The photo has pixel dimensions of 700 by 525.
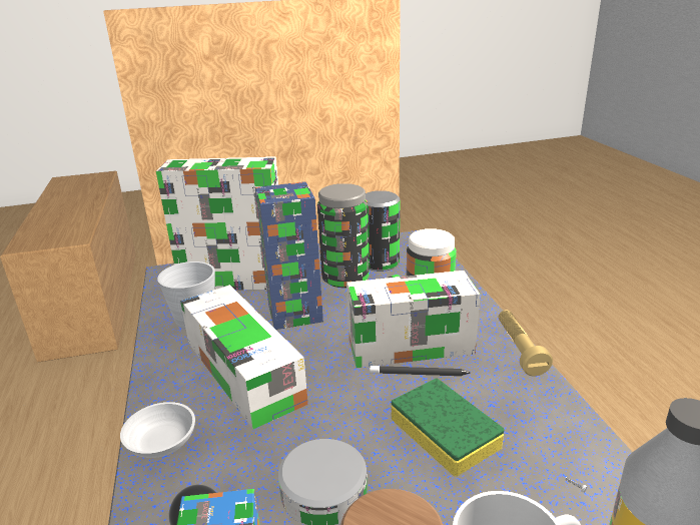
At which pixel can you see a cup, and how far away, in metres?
[185, 279], 0.874 metres

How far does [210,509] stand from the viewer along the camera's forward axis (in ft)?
1.541

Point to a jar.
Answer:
[342,233]

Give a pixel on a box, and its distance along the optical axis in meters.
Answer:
[245, 356], 0.663 meters

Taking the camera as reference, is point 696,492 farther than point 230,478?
No

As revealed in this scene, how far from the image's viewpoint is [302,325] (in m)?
0.843

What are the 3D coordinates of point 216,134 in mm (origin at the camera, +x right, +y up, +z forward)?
(-268, 257, 1175)

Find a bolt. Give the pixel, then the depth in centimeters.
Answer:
(532, 355), 70.7 centimeters

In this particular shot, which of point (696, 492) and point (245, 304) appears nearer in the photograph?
point (696, 492)

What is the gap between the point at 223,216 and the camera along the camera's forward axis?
2.899ft

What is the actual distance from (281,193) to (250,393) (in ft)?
0.903

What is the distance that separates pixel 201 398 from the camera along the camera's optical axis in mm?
708

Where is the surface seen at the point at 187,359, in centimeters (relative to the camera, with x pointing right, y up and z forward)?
(-21.8, -13.0, 78.0)

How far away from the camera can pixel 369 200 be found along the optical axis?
93.9 centimetres

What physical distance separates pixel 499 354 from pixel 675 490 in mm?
389

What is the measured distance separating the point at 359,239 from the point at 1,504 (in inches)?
48.00

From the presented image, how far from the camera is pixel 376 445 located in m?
0.629

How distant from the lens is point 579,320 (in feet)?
6.865

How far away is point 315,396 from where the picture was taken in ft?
2.311

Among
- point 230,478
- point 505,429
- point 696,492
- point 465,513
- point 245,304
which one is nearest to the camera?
point 696,492

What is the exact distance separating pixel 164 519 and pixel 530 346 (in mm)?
463
